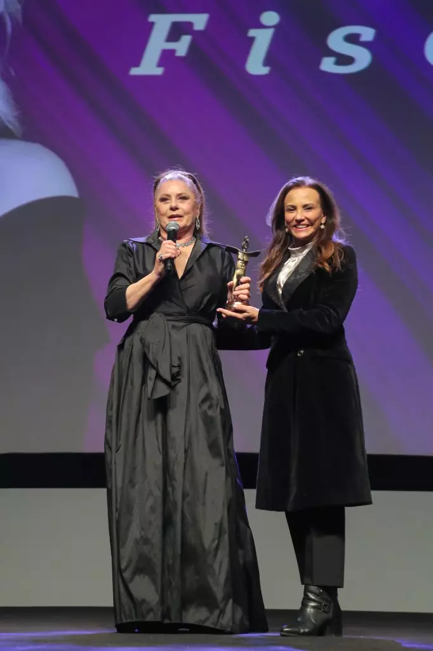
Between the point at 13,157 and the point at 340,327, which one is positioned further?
the point at 13,157

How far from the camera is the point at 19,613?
271 inches

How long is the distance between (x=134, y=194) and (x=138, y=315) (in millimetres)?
2459

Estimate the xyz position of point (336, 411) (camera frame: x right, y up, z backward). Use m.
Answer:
(0.34, -0.24, -5.12)

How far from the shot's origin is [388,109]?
7812 mm

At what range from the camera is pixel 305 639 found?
4.53 metres

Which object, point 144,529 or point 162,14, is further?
point 162,14

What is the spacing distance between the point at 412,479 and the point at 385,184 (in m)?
1.32

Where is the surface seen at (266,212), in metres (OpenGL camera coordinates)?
(0.22, 0.50, -7.87)

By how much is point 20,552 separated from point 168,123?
2.02m

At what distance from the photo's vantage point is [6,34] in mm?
8102

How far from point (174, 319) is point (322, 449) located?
68 centimetres

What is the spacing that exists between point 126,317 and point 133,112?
2643mm

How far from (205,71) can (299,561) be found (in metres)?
3.32

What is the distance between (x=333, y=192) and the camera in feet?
25.6

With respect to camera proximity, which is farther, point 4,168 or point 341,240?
point 4,168

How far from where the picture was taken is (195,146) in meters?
7.95

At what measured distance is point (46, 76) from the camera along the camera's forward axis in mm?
8016

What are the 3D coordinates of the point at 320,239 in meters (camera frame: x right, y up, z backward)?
(0.31, 0.25, -5.34)

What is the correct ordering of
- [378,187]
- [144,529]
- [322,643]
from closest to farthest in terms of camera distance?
1. [322,643]
2. [144,529]
3. [378,187]

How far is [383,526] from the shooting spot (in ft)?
26.3

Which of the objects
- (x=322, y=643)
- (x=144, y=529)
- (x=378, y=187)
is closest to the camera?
(x=322, y=643)

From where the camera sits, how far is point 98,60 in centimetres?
798
